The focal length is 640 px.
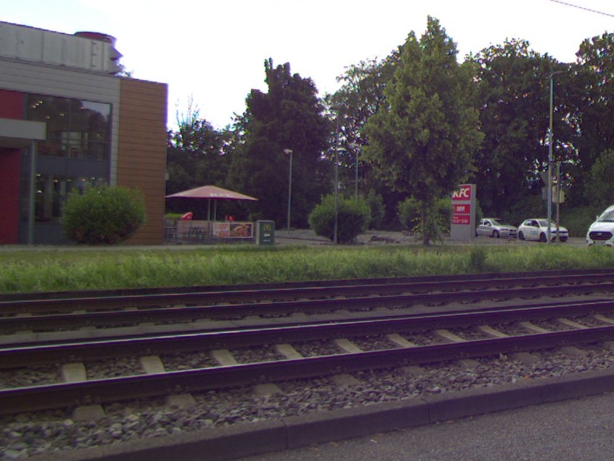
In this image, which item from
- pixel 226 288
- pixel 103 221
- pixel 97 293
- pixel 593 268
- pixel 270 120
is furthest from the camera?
pixel 270 120

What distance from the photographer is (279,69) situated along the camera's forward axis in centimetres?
5321

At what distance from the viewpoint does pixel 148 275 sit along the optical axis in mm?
11228

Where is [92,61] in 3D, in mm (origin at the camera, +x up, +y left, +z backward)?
(8089, 10426, -33981)

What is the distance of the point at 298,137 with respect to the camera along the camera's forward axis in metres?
55.3

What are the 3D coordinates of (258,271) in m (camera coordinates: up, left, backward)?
(-0.69, 0.81, -11.81)

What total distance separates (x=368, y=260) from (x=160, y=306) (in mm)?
4450

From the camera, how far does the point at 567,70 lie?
2281 inches

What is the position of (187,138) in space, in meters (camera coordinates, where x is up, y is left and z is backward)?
(9.80, 12.64, -73.12)

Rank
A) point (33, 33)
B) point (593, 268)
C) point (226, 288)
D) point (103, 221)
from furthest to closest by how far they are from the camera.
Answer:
point (33, 33) > point (103, 221) > point (593, 268) > point (226, 288)

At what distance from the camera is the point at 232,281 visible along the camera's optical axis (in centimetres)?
1131

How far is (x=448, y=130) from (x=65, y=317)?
18.7 m

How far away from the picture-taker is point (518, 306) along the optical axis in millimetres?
8242

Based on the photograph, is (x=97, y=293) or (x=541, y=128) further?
(x=541, y=128)

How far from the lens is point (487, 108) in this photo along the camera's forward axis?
54.4 m

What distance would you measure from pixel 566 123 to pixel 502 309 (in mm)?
49842

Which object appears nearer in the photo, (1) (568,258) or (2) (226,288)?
(2) (226,288)

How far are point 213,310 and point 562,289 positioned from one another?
20.4ft

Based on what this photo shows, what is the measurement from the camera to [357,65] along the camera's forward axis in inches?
2817

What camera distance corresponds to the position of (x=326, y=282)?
38.9 ft

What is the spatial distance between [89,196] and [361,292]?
16.6 m

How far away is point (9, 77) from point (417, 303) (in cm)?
2661
